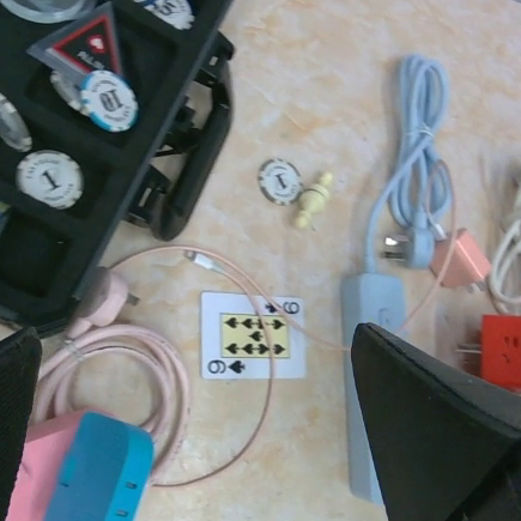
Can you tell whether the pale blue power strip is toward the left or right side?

Left

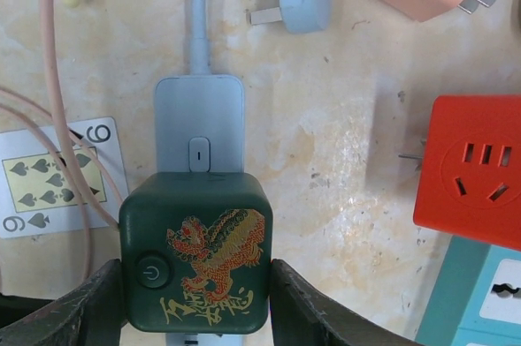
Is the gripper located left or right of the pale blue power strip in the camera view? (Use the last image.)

Left

